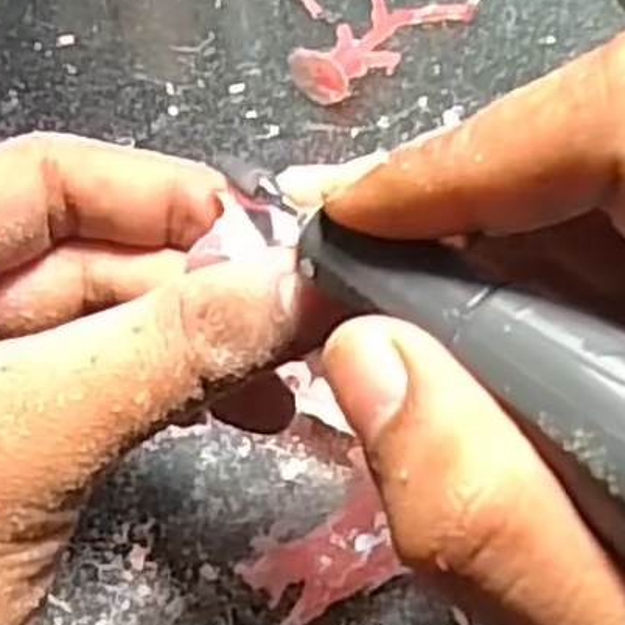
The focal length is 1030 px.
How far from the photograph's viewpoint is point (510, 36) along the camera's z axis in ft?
1.18

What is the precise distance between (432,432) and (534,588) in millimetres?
21

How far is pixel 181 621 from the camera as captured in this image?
0.24 metres

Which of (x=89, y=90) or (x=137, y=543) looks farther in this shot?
(x=89, y=90)

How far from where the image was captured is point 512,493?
122 mm

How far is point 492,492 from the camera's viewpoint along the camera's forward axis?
122 mm

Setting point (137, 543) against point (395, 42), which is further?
point (395, 42)

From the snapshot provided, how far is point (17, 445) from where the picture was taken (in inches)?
5.91

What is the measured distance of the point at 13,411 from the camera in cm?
15.2

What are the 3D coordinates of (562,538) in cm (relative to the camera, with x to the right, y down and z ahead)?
(2.9, 2.6, 12.2)

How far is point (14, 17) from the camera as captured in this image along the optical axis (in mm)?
375

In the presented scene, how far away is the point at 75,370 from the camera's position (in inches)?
6.23

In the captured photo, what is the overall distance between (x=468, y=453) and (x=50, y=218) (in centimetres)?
9.4

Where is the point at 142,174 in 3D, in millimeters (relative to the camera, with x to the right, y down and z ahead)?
(-31, -25, 185)

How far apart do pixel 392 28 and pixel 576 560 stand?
0.27m

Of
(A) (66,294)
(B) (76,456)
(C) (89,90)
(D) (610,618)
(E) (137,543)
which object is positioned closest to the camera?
(D) (610,618)

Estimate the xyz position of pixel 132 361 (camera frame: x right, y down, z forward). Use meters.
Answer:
(-0.028, 0.008, 0.161)

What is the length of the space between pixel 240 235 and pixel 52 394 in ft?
0.14

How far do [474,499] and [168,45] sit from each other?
0.28 meters

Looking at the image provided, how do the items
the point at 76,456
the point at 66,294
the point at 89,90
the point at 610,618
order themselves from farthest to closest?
1. the point at 89,90
2. the point at 66,294
3. the point at 76,456
4. the point at 610,618

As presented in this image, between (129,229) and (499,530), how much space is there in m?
0.10

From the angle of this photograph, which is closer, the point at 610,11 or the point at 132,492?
the point at 132,492

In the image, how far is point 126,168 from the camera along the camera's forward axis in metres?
0.18
